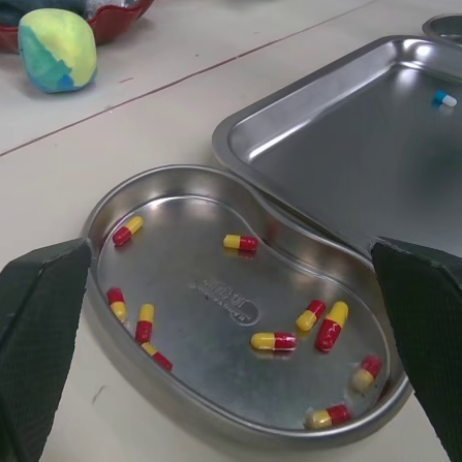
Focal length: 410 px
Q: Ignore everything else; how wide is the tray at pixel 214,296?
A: 4.4 in
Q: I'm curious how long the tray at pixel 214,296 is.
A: 6.5 in
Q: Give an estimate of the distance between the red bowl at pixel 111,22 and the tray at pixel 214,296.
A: 12.6 in
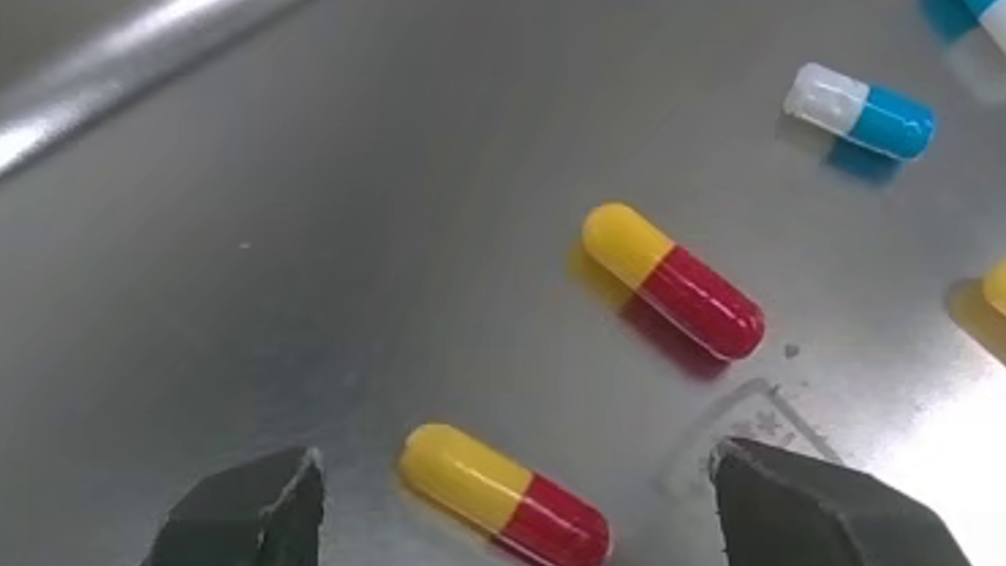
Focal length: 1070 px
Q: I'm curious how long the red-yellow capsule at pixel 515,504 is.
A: 0.9 in
